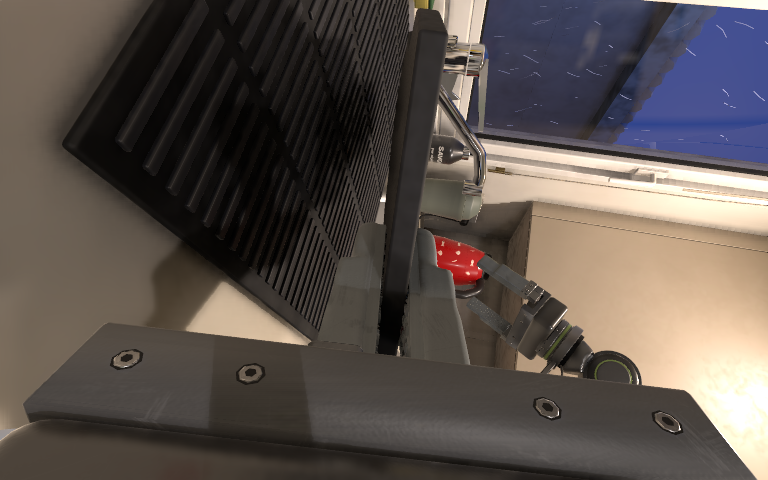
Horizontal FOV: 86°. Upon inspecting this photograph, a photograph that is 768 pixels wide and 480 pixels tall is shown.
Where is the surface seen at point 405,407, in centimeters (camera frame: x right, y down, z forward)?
(0.3, 2.7, 6.6)

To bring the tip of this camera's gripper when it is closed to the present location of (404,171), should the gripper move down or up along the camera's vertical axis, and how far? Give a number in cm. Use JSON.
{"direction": "up", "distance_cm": 2.0}

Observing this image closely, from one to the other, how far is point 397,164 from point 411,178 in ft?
0.079

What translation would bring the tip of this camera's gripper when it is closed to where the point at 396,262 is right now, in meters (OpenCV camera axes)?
(0.000, 0.003, -0.049)

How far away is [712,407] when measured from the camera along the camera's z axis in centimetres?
100.5

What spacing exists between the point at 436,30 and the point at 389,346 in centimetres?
8.8

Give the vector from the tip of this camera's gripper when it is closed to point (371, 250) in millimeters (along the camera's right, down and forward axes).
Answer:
(-8, 0, -26)

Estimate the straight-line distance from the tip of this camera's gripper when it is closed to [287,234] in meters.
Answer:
0.118

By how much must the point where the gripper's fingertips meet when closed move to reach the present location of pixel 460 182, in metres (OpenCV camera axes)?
(0.211, -0.164, 0.986)

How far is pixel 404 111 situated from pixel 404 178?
2.8cm

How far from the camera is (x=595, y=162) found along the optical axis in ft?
3.305

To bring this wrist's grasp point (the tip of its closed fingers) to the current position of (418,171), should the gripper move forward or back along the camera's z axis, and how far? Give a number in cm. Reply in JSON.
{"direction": "back", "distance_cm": 6.0}

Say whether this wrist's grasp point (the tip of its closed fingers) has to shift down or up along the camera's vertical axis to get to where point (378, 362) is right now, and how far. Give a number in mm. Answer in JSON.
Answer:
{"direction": "down", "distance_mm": 19}

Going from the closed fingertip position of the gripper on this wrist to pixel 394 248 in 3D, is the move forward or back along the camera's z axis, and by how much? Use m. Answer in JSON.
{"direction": "back", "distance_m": 0.051}

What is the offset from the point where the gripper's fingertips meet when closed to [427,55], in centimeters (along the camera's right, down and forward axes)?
(0.6, -4.5, -7.0)

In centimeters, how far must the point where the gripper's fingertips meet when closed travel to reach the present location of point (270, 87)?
11.4

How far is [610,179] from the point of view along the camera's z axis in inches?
39.01

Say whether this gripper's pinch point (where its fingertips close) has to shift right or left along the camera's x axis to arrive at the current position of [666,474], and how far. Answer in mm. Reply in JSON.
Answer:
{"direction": "right", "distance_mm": 38}

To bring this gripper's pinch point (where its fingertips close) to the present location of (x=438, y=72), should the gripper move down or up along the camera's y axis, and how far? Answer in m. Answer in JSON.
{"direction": "up", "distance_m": 0.042}

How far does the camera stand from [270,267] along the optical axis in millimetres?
249
